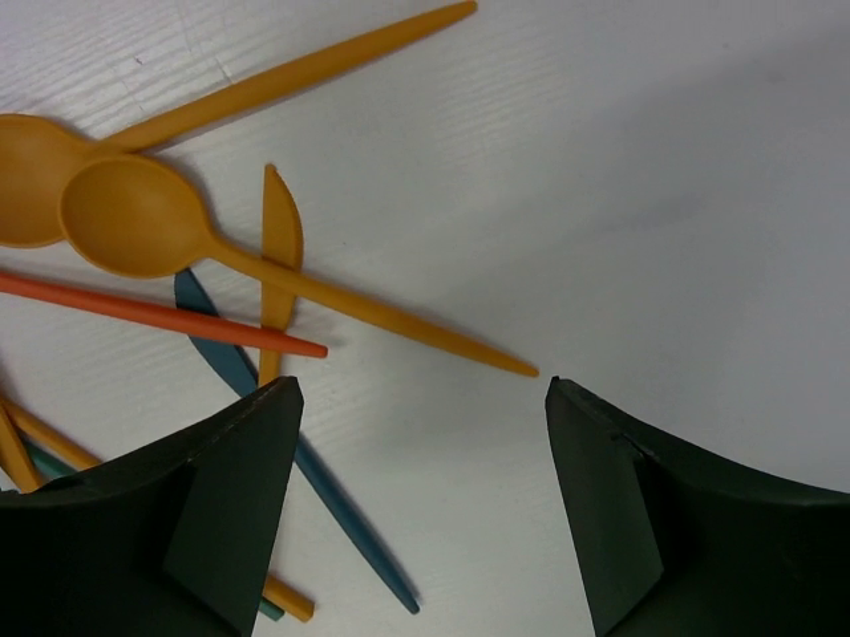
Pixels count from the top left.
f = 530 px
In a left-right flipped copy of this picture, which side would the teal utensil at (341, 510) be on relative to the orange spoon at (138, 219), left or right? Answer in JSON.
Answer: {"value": "left"}
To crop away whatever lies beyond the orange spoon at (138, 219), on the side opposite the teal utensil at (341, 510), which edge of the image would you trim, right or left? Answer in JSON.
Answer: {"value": "left"}
